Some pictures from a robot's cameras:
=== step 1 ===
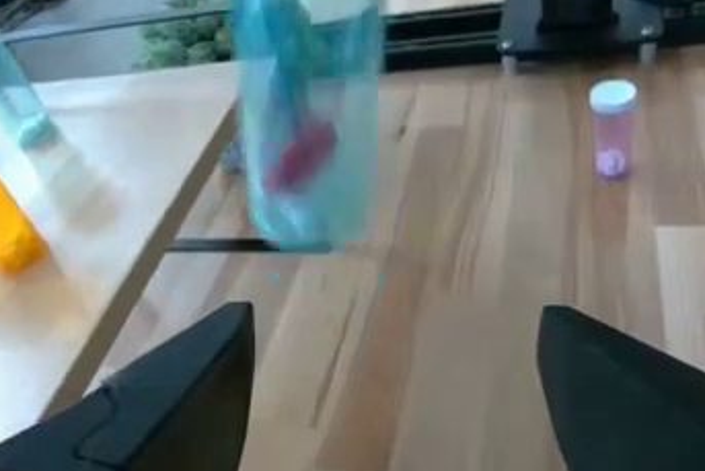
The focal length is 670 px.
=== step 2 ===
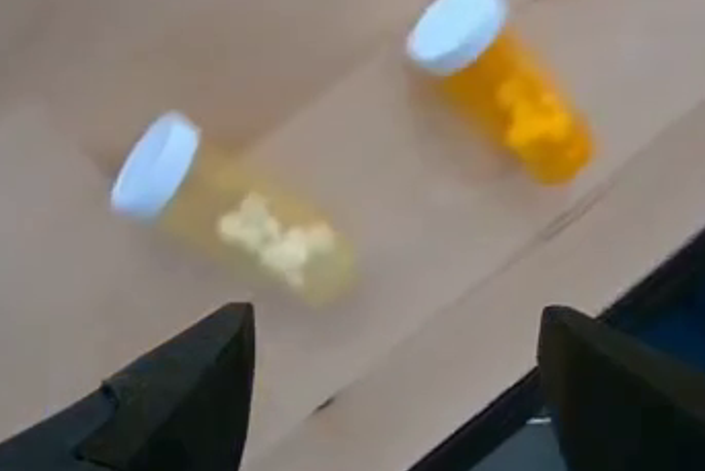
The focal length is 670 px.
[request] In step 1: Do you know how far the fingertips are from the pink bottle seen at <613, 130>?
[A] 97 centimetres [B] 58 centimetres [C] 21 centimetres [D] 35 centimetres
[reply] [D] 35 centimetres
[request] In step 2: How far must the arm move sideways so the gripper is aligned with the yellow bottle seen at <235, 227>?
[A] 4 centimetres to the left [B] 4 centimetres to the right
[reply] [A] 4 centimetres to the left
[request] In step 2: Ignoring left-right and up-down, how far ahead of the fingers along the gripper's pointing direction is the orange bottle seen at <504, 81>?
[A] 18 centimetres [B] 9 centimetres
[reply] [B] 9 centimetres
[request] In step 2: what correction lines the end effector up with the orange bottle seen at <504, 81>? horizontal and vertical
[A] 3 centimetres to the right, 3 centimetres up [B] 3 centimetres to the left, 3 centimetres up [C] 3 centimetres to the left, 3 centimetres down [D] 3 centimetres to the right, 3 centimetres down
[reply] [A] 3 centimetres to the right, 3 centimetres up
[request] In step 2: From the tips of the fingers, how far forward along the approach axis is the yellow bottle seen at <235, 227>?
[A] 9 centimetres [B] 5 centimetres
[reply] [A] 9 centimetres
